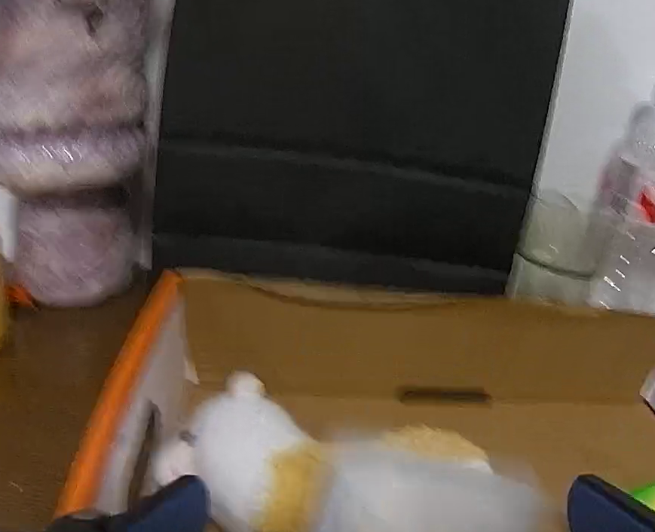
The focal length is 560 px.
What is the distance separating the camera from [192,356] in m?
0.32

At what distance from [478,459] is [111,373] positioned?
235 millimetres

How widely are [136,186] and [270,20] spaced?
0.591 ft

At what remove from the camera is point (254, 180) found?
1.217 feet

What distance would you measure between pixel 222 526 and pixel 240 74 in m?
0.27

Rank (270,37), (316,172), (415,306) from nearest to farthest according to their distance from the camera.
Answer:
(415,306) < (270,37) < (316,172)

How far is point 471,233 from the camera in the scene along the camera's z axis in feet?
1.24

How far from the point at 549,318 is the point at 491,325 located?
38 mm

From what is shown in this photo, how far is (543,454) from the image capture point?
29.6cm

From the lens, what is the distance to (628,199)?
437 mm

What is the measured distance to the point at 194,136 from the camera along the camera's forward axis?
0.36m

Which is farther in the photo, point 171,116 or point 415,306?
point 171,116

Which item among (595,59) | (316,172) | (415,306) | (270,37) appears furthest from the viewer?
(595,59)

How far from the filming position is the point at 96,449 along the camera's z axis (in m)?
0.17

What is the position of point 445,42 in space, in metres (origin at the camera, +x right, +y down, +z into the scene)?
(0.071, -0.145, 0.337)

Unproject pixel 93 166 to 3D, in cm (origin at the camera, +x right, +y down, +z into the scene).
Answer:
(-16.4, -7.3, 36.8)

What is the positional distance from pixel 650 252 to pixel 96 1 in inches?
19.12

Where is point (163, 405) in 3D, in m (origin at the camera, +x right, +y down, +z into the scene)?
(-0.078, 0.063, 0.252)

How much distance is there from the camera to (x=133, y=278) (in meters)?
0.46

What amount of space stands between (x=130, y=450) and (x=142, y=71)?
295mm

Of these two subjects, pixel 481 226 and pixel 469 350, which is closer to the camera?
pixel 469 350

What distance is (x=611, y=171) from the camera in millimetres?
464

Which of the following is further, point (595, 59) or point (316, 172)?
point (595, 59)
